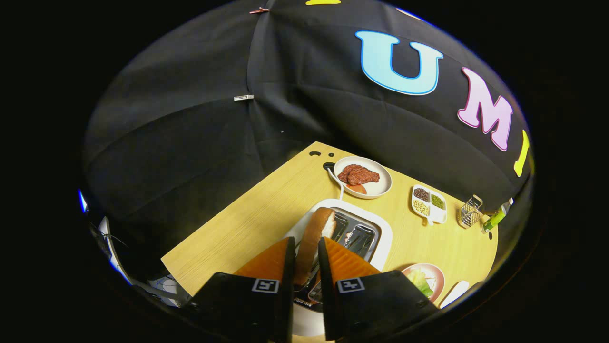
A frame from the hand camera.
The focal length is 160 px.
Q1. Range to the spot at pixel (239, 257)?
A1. 27.0 centimetres

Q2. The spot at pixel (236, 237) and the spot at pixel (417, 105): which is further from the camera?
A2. the spot at pixel (417, 105)

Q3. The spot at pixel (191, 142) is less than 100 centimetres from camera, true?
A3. yep

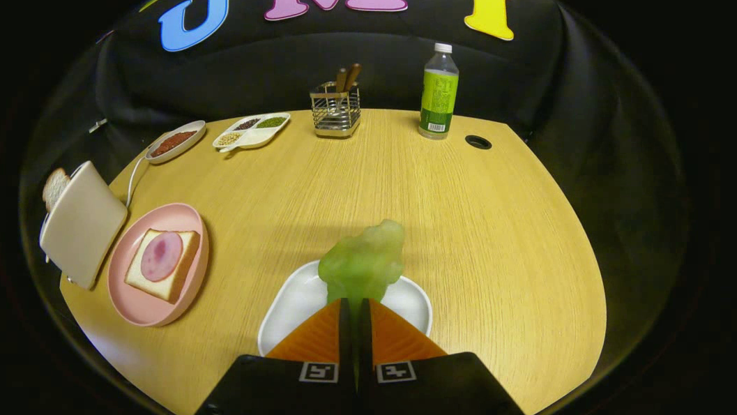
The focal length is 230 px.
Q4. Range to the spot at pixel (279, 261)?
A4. 23.2 centimetres

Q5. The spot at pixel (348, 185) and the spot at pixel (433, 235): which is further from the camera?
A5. the spot at pixel (348, 185)

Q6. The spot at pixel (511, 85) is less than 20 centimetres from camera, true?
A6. nope

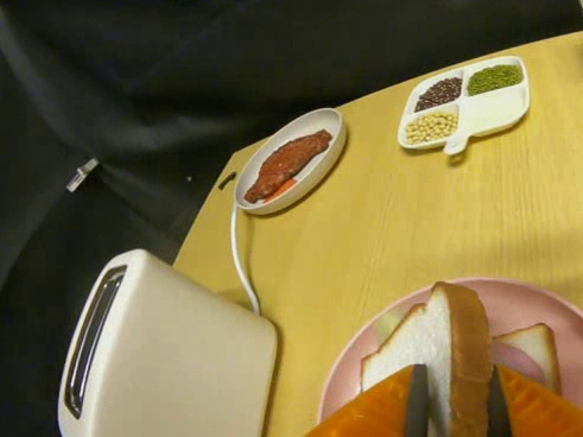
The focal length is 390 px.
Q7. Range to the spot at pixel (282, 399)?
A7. 31.4 centimetres

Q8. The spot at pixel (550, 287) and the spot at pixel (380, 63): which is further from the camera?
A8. the spot at pixel (380, 63)

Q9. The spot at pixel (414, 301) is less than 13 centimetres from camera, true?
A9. nope

